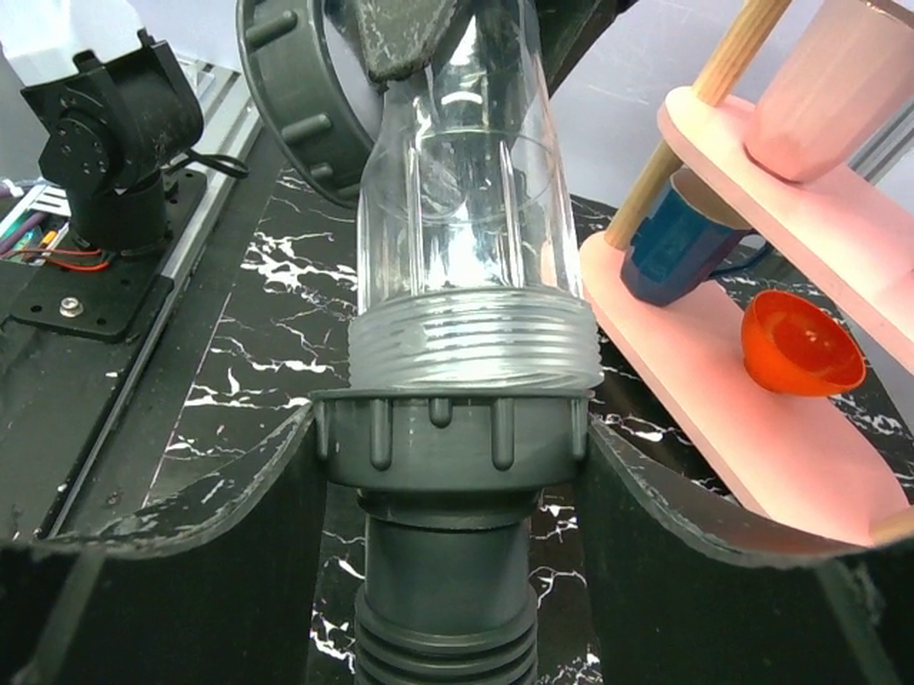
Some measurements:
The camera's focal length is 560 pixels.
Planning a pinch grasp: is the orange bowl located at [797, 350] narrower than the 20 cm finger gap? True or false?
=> true
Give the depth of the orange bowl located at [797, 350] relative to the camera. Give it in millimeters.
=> about 517 mm
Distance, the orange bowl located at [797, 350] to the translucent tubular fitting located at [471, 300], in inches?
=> about 20.1 in
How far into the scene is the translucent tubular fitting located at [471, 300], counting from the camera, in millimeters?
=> about 111 mm
